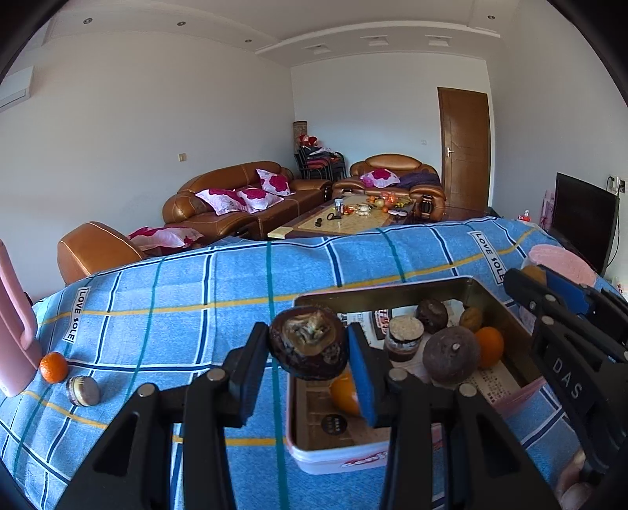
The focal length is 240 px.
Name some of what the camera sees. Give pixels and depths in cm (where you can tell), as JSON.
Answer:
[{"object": "cut half fruit", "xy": [82, 390]}, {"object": "pink-rimmed tin box", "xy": [334, 459], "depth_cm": 9.8}, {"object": "dark brown halved fruit", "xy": [308, 343], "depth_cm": 10.4}, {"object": "coffee table", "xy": [345, 218], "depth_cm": 165.9}, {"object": "large brown round fruit", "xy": [451, 355], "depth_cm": 14.2}]

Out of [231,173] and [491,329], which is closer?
[491,329]

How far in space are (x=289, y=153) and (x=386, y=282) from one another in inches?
166.51

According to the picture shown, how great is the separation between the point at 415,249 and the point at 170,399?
303mm

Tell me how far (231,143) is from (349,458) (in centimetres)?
337.3

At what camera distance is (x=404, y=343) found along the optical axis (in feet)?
0.597

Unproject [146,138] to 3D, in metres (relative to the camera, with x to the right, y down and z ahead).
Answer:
(-1.612, -1.309, 1.751)

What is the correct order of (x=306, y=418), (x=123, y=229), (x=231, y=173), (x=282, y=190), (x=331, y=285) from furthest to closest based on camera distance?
(x=282, y=190) → (x=231, y=173) → (x=123, y=229) → (x=331, y=285) → (x=306, y=418)

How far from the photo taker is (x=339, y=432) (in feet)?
0.467

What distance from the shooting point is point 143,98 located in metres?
1.539

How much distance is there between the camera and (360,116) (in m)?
3.474

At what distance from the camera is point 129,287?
269 millimetres

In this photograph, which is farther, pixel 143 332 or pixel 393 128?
pixel 393 128

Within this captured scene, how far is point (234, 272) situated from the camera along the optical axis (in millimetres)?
283

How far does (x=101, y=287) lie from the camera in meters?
0.263

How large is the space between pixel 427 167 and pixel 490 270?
3.595 metres

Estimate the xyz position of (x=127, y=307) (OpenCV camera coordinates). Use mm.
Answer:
(-239, 52, 252)

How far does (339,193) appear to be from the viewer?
3217mm
